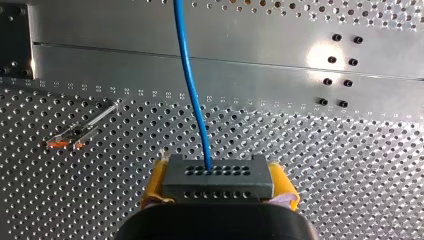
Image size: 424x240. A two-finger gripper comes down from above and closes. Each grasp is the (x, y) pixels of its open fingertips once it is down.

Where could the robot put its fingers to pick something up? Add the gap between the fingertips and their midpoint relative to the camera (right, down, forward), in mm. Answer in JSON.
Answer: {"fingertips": [[75, 116], [77, 151]], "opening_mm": 38, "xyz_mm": [-144, 6, 319]}

